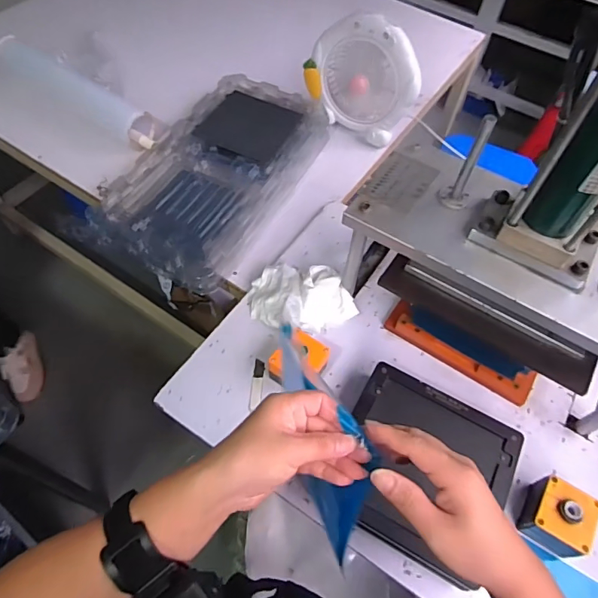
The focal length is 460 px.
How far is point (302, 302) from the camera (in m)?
0.79
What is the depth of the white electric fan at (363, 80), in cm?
100.4
